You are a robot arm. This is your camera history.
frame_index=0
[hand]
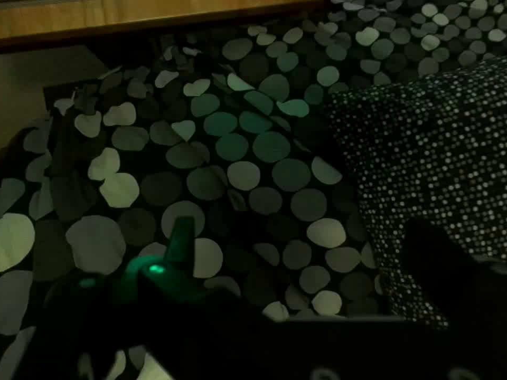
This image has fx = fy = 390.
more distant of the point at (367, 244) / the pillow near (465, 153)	The point at (367, 244).
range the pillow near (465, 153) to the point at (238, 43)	33.1 cm.
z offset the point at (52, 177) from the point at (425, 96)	8.8 cm.
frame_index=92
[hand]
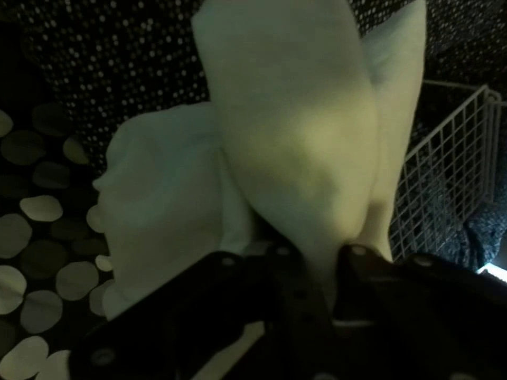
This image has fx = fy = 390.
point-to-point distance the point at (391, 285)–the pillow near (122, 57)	27.2 cm.
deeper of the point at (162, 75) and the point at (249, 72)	The point at (162, 75).
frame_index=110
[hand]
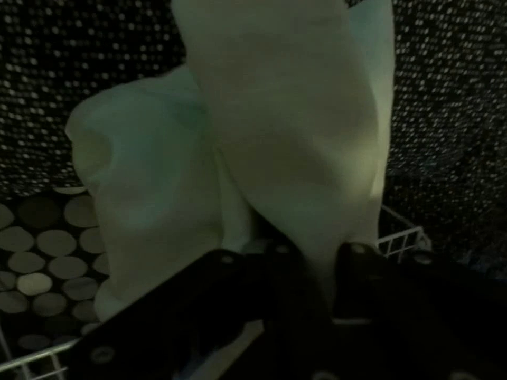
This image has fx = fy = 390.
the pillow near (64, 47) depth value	27.1 cm.
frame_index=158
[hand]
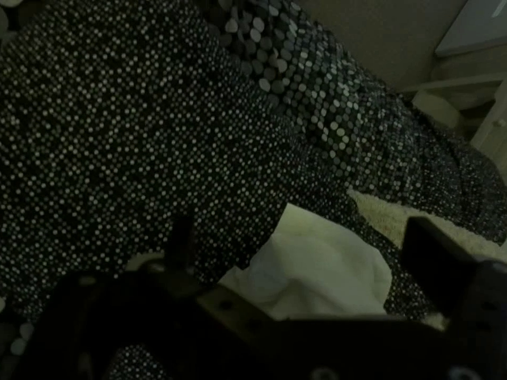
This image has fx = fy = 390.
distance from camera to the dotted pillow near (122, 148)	41.5 cm.
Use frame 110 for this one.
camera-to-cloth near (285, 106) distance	14.0 cm.
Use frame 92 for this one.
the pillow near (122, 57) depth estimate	29.9 cm.
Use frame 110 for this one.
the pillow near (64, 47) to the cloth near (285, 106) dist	21.1 cm.
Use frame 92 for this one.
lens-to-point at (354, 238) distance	14.1 cm.
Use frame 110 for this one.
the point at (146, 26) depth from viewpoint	27.7 cm.
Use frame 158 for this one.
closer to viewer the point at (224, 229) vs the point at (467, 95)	The point at (224, 229).
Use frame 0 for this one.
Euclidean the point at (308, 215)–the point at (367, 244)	8.3 cm.
